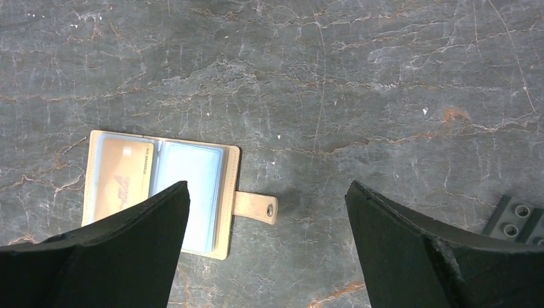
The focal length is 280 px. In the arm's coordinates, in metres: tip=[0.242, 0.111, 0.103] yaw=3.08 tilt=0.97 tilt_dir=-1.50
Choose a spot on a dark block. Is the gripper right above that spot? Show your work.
Dark block: at (516, 218)
Spot straight below the gripper: (290, 181)
Offset right in the image ≈ 0.167 m
Offset up in the image ≈ -0.027 m
Image right, in the arm's axes = (cos(yaw), sin(yaw)) = (cos(3.08), sin(3.08)) = (-0.998, 0.062)
Image up, in the arm's axes = (-sin(yaw), cos(yaw)) = (-0.062, -0.998)
Move = offset right * image right + offset up * image up = 0.167 * (-0.998, 0.062) + (-0.027) * (-0.062, -0.998) = (-0.165, 0.037) m
Goal = tip + move = (0.242, 0.111) + (-0.165, 0.037) = (0.077, 0.148) m
Distance to move = sqrt((-0.165)^2 + 0.037^2) = 0.169 m
Lined up (within 0.02 m)? 0.169 >= 0.02, so no
